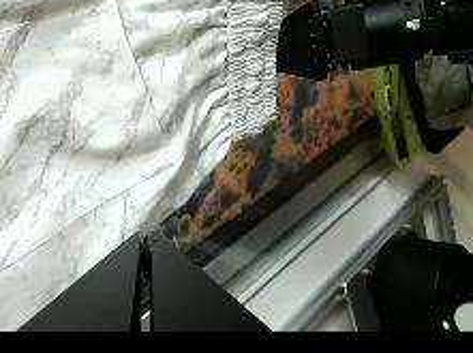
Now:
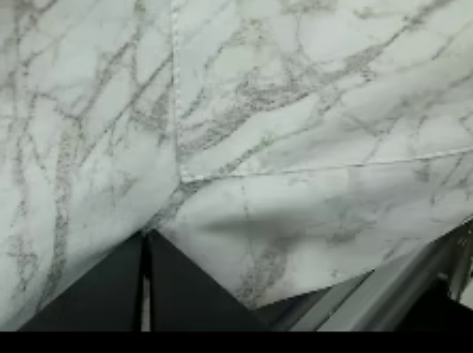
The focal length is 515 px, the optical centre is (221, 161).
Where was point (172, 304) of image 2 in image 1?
on the gripper
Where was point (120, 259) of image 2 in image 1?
on the gripper
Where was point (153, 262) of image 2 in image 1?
on the gripper
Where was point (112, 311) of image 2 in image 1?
on the gripper
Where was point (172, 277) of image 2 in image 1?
on the gripper
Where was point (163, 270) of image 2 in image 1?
on the gripper
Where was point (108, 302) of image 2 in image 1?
on the gripper
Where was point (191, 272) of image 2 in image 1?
on the gripper
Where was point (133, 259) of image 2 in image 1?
on the gripper
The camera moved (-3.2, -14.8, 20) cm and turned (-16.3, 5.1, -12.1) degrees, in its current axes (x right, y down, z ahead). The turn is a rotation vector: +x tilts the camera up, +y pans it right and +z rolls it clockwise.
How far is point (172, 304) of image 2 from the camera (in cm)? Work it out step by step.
Match in image 1: it moves with the camera, so can't triangulate
Estimated depth ≈ 11.0 cm
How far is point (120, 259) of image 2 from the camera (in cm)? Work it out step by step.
Match in image 1: it moves with the camera, so can't triangulate
Estimated depth ≈ 13.6 cm
